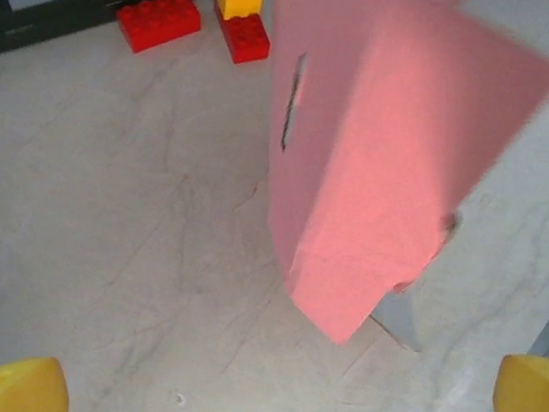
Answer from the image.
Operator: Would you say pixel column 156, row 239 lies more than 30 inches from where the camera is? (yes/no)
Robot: no
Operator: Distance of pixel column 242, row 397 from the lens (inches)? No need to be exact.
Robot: 13 inches
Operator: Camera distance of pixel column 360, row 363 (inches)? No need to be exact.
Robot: 14 inches
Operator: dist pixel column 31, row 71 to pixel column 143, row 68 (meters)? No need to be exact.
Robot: 0.09 meters
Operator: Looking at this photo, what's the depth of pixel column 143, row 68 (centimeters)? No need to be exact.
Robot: 40 centimeters
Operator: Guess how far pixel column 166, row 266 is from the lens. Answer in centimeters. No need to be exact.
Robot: 35 centimeters
